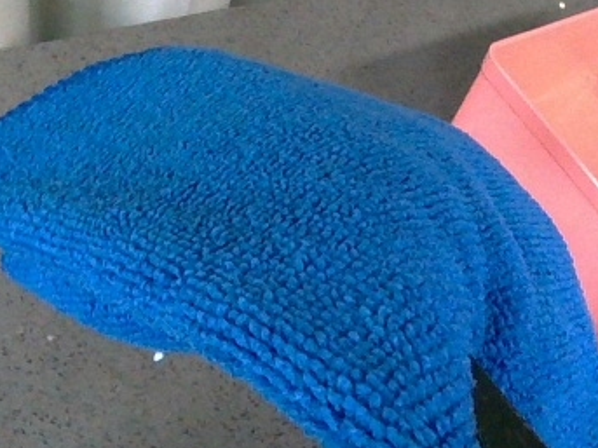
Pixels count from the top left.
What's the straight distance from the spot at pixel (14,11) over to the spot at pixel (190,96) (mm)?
It comes to 385mm.
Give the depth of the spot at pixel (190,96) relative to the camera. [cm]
Depth: 13.7cm.
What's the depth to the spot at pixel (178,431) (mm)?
Roughly 368mm.
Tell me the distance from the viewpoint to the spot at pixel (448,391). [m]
Roughly 0.073m.
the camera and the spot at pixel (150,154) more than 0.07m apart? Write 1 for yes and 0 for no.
1
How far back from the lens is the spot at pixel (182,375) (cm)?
Looks like 38.5cm.
